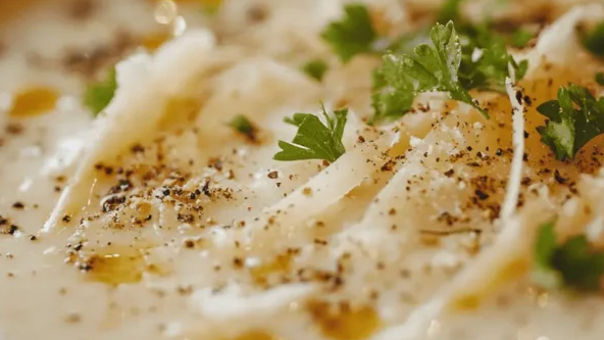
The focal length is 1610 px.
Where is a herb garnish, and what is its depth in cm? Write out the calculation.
Location: (444, 69)
Opposite edges: (372, 93), (524, 61)
Span in pixels = sqrt((524 - 372)^2 + (93 - 61)^2) = 155 px
Real span: about 2.2 cm
Distance = focal length * real span / span in pixels = 1610 * 2.2 / 155 = 22.9 cm
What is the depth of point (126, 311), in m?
0.205
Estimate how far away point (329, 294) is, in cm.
20.2
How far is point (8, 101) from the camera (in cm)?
26.2
